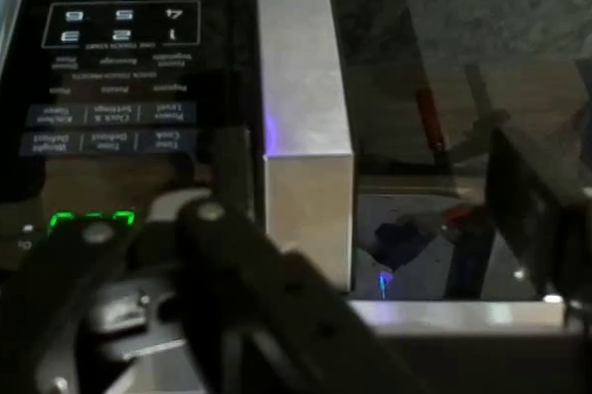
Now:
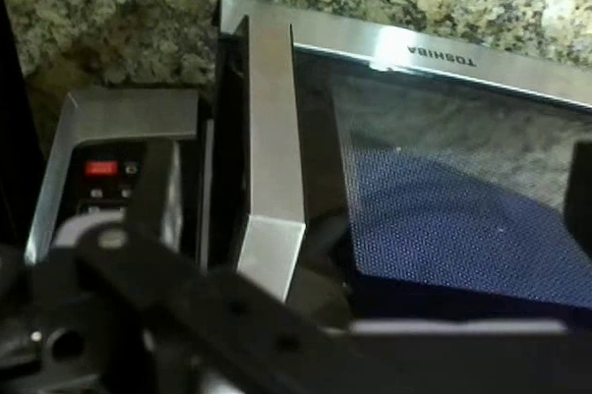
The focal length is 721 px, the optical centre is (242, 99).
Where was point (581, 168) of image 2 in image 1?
on the gripper
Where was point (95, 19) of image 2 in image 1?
out of view
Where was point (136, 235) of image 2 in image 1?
on the gripper
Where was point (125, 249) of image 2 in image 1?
on the gripper
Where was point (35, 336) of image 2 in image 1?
on the gripper
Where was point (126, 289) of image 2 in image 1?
on the gripper
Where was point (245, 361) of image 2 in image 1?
on the gripper
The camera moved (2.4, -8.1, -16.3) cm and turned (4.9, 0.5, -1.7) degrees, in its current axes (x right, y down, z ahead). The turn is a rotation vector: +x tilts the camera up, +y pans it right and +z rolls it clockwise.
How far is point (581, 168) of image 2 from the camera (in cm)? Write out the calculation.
Match in image 1: it moves with the camera, so can't triangulate
Estimated depth ≈ 15.6 cm
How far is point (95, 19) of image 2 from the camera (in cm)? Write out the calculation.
Match in image 1: out of view, so can't triangulate
Estimated depth ≈ 51.5 cm
